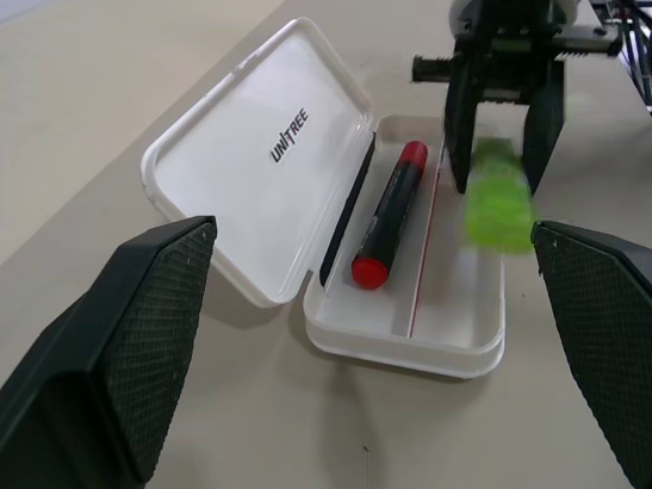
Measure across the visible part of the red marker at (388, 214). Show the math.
Real size: about 1.7 cm
Opposite edges: (376, 210), (405, 220)
Size in the image = sqrt((405 - 376)^2 + (220 - 210)^2) = 31 px
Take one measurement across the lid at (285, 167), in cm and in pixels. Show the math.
Real size: about 10.1 cm
Opposite edges: (211, 90), (336, 219)
Size in the image = sqrt((336 - 211)^2 + (219 - 90)^2) = 180 px
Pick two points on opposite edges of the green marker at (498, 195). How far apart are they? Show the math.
Real size: about 2.8 cm
Opposite edges: (467, 193), (530, 198)
Size in the image = sqrt((530 - 467)^2 + (198 - 193)^2) = 63 px
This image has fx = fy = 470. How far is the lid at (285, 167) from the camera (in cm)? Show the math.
Distance from the camera = focal length * real size / size in the image = 470 * 10.1 / 180 = 26.4 cm
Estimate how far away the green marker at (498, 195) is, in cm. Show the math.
Distance from the camera = focal length * real size / size in the image = 470 * 2.8 / 63 = 20.9 cm
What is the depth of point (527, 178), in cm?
22.4
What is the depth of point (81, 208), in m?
0.317
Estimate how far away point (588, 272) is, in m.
0.081
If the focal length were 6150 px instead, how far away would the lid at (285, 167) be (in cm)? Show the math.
Distance from the camera = focal length * real size / size in the image = 6150 * 10.1 / 180 = 345.1 cm
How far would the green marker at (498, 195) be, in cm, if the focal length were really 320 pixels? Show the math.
Distance from the camera = focal length * real size / size in the image = 320 * 2.8 / 63 = 14.2 cm
